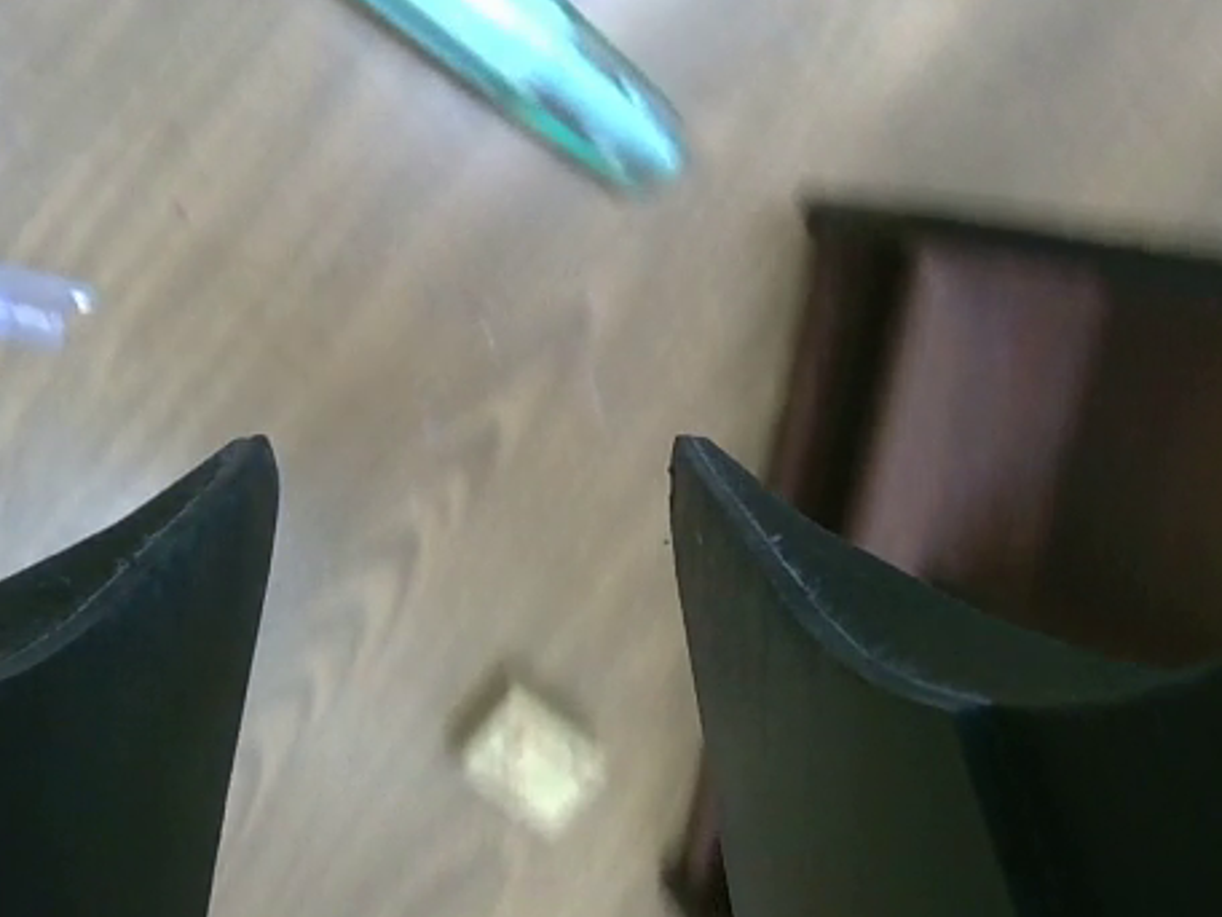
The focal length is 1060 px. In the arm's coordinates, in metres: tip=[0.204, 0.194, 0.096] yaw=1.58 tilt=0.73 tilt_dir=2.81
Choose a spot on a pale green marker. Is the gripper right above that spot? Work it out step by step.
Pale green marker: at (505, 25)
Where the gripper would land: (369, 347)
Gap right in the image: about 0.027 m
Gap up in the image: about 0.067 m
Image right, in the arm's axes = (cos(yaw), sin(yaw)) = (cos(1.58), sin(1.58)) = (-0.009, 1.000)
Image up, in the arm's axes = (-sin(yaw), cos(yaw)) = (-1.000, -0.009)
Move = gap right * image right + gap up * image up = 0.027 * (-0.009, 1.000) + 0.067 * (-1.000, -0.009) = (-0.067, 0.026) m
Goal = tip + move = (0.204, 0.194) + (-0.067, 0.026) = (0.137, 0.220) m
Length of the move = sqrt((-0.067)^2 + 0.026^2) = 0.072 m
Lined up (within 0.02 m)? 0.072 >= 0.02, so no
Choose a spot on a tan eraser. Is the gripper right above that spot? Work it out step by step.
Tan eraser: at (534, 760)
Where the gripper would land: (369, 347)
Gap right in the image: about 0.033 m
Gap up in the image: about -0.097 m
Image right, in the arm's axes = (cos(yaw), sin(yaw)) = (cos(1.58), sin(1.58)) = (-0.009, 1.000)
Image up, in the arm's axes = (-sin(yaw), cos(yaw)) = (-1.000, -0.009)
Move = gap right * image right + gap up * image up = 0.033 * (-0.009, 1.000) + (-0.097) * (-1.000, -0.009) = (0.097, 0.034) m
Goal = tip + move = (0.204, 0.194) + (0.097, 0.034) = (0.301, 0.228) m
Length of the move = sqrt(0.097^2 + 0.034^2) = 0.103 m
Lined up (within 0.02 m)? 0.103 >= 0.02, so no
